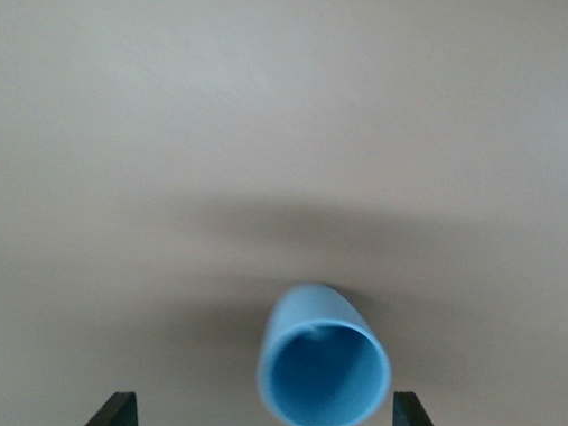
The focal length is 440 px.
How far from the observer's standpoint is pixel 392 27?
1.019 feet

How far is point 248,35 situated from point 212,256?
164mm

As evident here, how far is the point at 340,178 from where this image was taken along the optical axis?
1.087 ft

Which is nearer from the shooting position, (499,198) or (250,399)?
(499,198)

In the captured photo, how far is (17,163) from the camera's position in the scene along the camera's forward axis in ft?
1.066

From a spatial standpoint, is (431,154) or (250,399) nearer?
(431,154)

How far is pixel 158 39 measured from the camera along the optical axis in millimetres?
311

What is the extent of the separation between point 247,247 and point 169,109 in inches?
4.60

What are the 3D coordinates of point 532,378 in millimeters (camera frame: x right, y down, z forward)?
(217, 144, 364)

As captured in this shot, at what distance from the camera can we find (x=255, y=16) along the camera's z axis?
0.309m

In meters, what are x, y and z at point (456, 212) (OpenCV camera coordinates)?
(0.135, 0.000, 0.335)

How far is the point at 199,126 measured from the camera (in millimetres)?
323

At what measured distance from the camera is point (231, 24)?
1.017 ft

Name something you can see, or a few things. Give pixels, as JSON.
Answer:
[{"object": "light-blue plastic tumbler", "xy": [323, 373]}]

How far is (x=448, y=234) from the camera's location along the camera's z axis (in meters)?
0.339

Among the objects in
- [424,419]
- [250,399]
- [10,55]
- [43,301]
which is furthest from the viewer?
[250,399]

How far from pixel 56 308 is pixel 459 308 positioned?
1.075 ft

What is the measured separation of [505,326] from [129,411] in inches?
12.59
